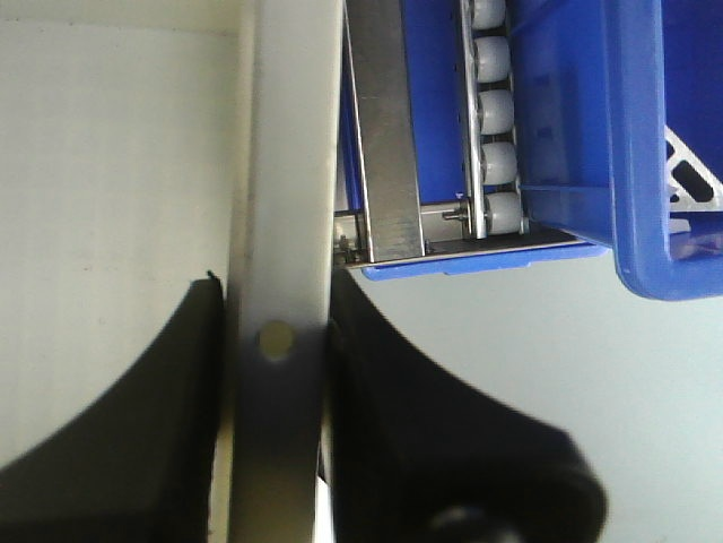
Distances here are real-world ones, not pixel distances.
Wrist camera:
dist the spot at column 123, row 325 to the spot at column 302, row 429 ... 22.8 cm
point-to-point distance the spot at column 19, row 126–the spot at column 40, row 264 ... 6.9 cm
the spot at column 40, row 264/the spot at column 310, row 282 closer to camera ... The spot at column 310, row 282
